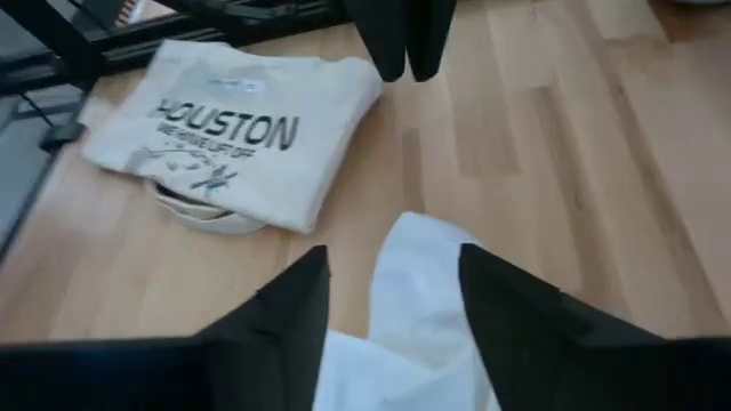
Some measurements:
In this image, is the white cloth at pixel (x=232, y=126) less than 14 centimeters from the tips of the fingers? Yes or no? no
